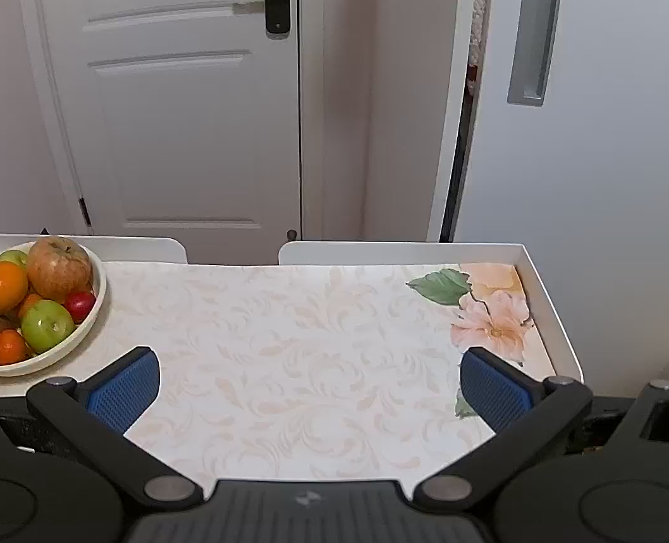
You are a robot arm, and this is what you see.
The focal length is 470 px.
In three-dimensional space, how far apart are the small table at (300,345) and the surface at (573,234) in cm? 41.3 cm
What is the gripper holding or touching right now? The gripper isn't holding anything; its jaws are open and empty.
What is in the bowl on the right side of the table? The bowl is on the left, and it holds fruit.
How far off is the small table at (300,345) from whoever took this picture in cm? 43.8 cm
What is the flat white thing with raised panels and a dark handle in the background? A door
